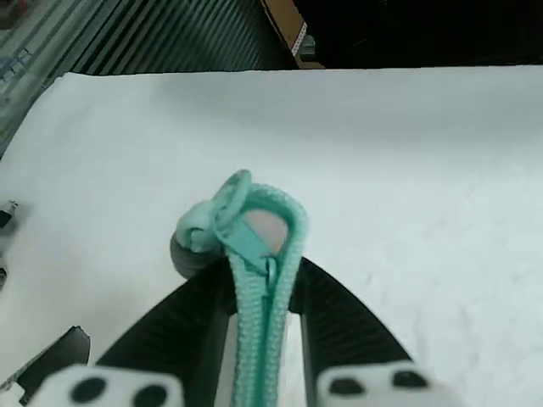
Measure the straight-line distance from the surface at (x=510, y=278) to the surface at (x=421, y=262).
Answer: 6.3 centimeters
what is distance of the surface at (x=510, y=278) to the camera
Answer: 28.6 centimeters
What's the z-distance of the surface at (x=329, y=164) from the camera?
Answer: 38.7 centimeters
